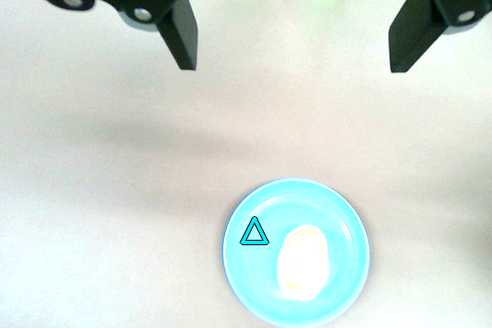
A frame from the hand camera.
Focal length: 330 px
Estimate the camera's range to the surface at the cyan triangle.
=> 480 millimeters.
